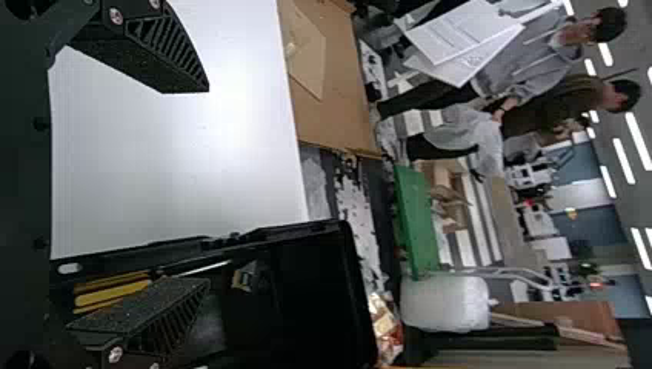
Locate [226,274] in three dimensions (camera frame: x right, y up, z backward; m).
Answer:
(-0.135, -0.118, -0.431)

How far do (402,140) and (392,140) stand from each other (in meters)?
0.237

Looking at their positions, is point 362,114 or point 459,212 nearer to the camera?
point 362,114

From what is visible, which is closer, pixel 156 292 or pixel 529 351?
pixel 156 292

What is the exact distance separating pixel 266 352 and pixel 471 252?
14.029 feet

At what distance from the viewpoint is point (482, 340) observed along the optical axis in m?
2.020

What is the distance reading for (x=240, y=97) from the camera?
1.743 ft

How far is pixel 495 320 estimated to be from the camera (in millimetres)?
2468

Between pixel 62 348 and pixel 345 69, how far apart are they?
2519 millimetres

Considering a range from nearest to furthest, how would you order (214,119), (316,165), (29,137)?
(29,137) → (214,119) → (316,165)

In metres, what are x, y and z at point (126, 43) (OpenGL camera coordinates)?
(-0.079, 0.054, -0.128)

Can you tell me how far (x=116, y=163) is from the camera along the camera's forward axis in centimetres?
35.4

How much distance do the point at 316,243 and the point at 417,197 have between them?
2.332 meters

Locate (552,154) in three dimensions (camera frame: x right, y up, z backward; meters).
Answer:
(5.727, 0.741, -8.571)

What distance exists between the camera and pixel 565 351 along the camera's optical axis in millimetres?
2109

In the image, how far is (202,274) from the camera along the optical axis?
40.5 centimetres

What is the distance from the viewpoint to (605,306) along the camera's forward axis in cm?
230.0

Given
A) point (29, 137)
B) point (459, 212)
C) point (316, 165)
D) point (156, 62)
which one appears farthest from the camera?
point (459, 212)

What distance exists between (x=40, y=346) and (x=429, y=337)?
2568 mm

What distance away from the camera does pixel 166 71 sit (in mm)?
152

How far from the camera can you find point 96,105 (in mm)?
353

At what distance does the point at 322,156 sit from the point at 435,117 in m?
3.035

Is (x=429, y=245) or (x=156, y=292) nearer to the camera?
(x=156, y=292)
